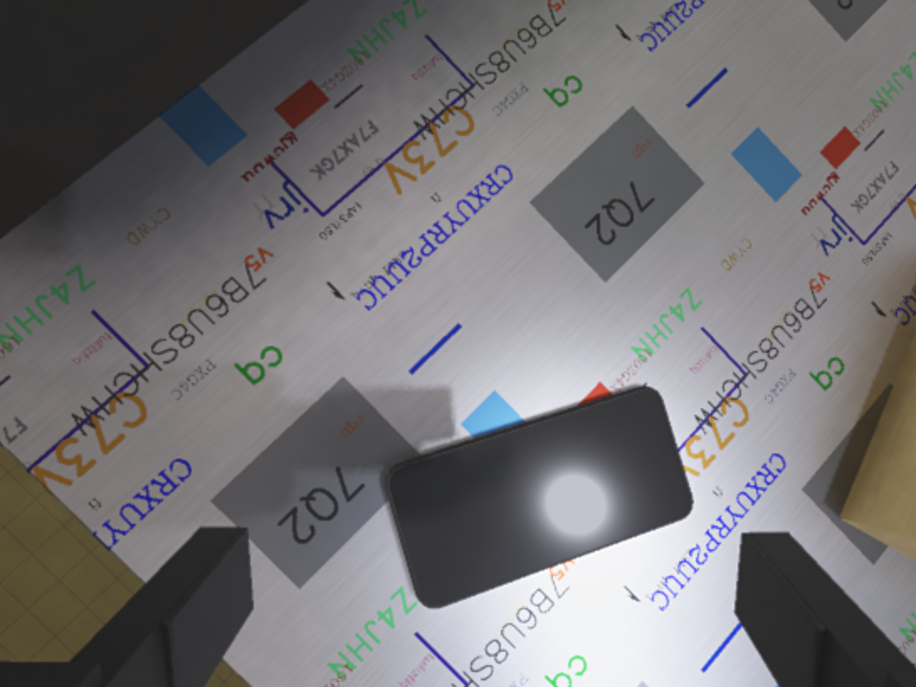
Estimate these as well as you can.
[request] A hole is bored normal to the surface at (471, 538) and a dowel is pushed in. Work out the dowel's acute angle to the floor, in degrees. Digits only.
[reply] 90
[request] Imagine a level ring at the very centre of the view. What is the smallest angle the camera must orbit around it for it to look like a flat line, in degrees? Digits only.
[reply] 82
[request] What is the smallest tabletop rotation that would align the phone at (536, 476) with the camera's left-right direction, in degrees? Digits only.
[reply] 16
